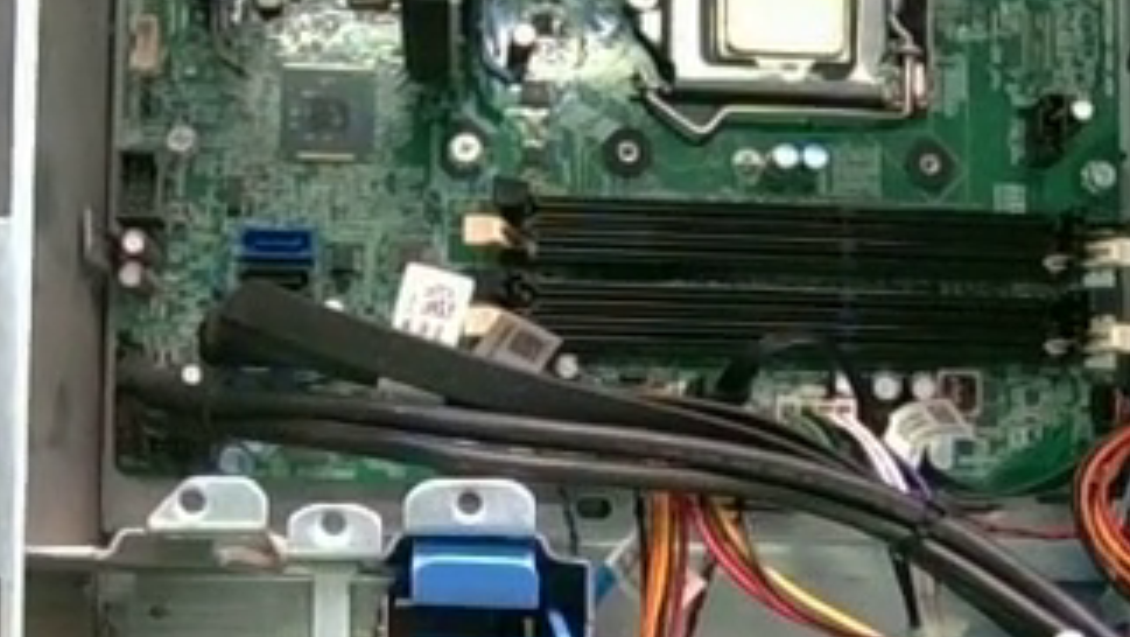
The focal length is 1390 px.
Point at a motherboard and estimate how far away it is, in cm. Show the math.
Pixel: (599, 22)
Edges: (120, 73), (1121, 73)
Span in the image = 1121 − 120 = 1001 px
Actual span ≈ 24.4 cm
Depth = focal length × actual span ÷ span in the image = 1390 × 24.4 ÷ 1001 = 33.9 cm
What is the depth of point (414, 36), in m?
0.28
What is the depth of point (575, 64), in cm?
33.1
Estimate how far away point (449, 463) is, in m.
0.25
